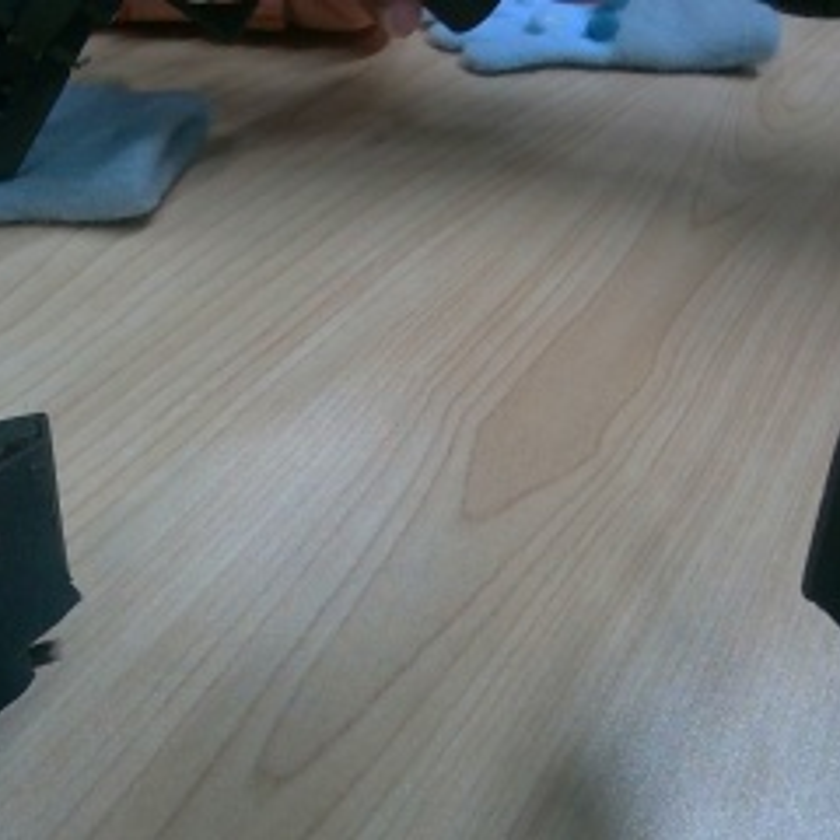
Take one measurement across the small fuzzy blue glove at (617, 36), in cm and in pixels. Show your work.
Real span ~ 13.2 cm
Opposite edges: (428, 36), (778, 36)
Span in the image = 778 - 428 = 350 px
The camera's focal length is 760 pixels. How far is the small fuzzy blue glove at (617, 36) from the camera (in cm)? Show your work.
Distance = focal length * real span / span in the image = 760 * 13.2 / 350 = 28.7 cm
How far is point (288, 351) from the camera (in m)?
0.172
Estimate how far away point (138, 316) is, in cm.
17.7
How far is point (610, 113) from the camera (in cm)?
26.1
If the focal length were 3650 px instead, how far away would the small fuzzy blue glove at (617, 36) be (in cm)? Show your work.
Distance = focal length * real span / span in the image = 3650 * 13.2 / 350 = 137.7 cm
